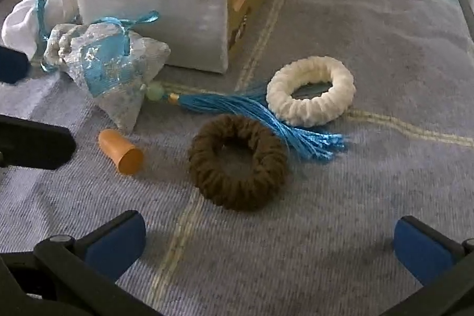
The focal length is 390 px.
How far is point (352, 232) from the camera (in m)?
0.154
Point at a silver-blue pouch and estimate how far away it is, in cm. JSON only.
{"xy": [112, 67], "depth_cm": 18.3}
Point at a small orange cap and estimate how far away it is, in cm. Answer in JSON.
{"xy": [122, 150], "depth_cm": 16.4}
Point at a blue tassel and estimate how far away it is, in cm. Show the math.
Pixel: (277, 126)
Edges: (198, 92), (343, 150)
Apparent size = √((343 − 198)² + (150 − 92)²) = 156 px
True size ≈ 8.0 cm
Distance from the camera = focal length × true size / apparent size = 390 × 8.0 / 156 = 20.0 cm
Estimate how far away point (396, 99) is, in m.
0.209
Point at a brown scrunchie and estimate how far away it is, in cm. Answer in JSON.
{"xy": [238, 162], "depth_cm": 16.9}
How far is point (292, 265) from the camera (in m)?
0.143
